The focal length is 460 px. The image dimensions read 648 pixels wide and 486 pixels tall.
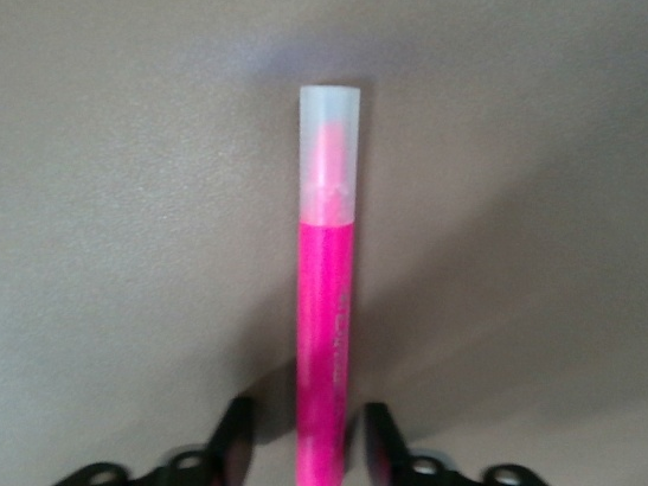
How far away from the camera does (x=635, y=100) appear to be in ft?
0.394

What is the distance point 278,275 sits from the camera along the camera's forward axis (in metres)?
0.143

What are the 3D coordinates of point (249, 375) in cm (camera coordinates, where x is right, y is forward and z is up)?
(-2.5, 15.3, -4.4)

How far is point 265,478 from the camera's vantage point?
0.110 meters

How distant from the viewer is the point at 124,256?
0.479ft

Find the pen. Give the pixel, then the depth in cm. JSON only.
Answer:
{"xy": [324, 330], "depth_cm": 13.1}

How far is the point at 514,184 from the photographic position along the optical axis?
0.422 ft

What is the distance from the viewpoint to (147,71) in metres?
0.131

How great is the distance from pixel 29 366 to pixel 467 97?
167mm

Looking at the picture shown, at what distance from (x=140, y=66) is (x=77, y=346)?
93mm

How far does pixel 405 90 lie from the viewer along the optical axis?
0.125 meters

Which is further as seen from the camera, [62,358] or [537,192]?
[62,358]

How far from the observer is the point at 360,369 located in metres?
0.148

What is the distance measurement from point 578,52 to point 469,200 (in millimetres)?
47

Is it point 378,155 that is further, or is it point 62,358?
point 62,358

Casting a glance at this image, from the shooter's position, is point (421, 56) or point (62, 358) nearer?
point (421, 56)

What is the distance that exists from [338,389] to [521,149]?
3.45 inches

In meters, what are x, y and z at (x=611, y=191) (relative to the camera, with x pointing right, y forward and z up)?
(0.082, 0.126, 0.015)
